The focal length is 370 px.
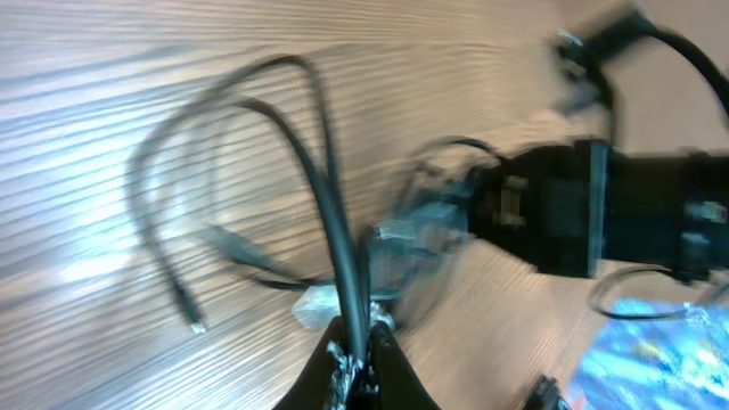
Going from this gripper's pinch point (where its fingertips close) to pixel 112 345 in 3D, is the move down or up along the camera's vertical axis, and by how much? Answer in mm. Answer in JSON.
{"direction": "down", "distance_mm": 48}

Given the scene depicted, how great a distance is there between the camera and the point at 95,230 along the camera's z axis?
216 millimetres

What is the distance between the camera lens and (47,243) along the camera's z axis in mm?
202

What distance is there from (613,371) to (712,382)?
0.175 meters

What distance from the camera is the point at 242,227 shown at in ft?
0.899

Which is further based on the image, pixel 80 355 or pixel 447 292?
pixel 447 292

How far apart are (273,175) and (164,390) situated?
0.163 m

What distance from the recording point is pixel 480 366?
0.445m

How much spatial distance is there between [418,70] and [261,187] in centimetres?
24.9

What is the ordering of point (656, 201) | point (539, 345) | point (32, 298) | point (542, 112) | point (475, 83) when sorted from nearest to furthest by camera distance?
1. point (656, 201)
2. point (32, 298)
3. point (475, 83)
4. point (539, 345)
5. point (542, 112)

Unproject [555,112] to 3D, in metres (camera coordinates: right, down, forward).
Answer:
(0.351, -0.174, 0.680)

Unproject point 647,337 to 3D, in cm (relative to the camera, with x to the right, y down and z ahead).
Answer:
(64.1, 29.9, 83.1)

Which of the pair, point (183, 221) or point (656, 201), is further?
point (183, 221)

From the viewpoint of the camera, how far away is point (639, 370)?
33.19 inches

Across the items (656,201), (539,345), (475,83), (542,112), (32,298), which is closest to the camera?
(656,201)

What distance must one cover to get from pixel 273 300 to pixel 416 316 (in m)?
0.164

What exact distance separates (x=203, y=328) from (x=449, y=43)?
432mm

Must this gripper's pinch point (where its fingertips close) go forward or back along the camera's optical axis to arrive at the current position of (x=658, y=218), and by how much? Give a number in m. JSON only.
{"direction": "forward", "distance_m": 0.072}

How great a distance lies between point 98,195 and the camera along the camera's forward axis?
0.718 ft

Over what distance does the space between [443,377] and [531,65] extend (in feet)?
1.743

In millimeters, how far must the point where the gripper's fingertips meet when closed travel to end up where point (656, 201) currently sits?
157

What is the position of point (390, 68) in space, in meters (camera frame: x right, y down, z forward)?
(0.026, -0.148, 0.399)

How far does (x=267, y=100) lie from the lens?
0.299 m

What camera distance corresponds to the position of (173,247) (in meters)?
0.242

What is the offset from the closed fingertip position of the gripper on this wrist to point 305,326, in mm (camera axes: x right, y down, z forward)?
(-47, 64, 204)

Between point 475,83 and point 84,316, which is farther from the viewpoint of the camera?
point 475,83

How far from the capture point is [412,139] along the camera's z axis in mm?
410
